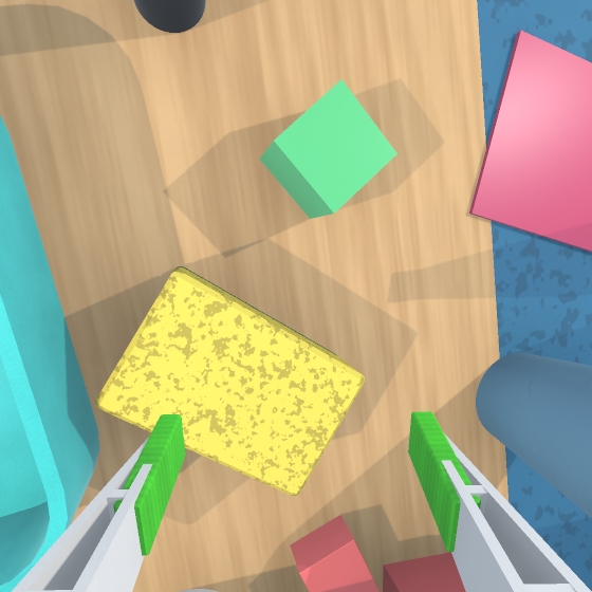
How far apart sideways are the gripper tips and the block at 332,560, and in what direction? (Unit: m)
0.018 m right.

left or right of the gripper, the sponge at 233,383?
Left.

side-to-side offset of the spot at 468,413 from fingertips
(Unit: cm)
9.8 cm right.

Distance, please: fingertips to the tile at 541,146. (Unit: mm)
~210 mm.

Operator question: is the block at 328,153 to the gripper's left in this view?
No.

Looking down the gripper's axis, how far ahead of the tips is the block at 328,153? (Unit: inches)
~3.2 in.

